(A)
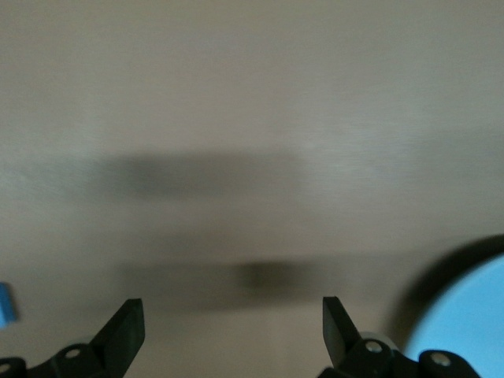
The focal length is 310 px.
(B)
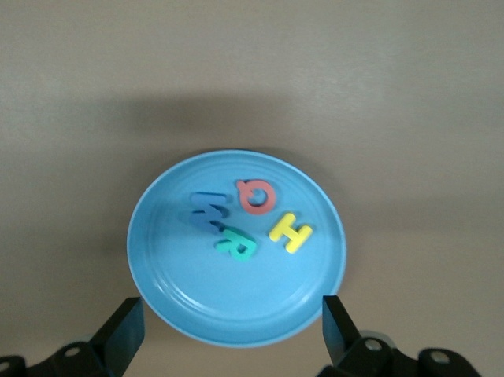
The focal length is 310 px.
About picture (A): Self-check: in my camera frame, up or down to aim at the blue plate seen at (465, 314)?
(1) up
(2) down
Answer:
(2) down
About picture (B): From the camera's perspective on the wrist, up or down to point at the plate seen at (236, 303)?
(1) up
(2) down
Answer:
(2) down
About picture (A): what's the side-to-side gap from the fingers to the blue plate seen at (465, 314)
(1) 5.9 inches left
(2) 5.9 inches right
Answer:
(2) 5.9 inches right
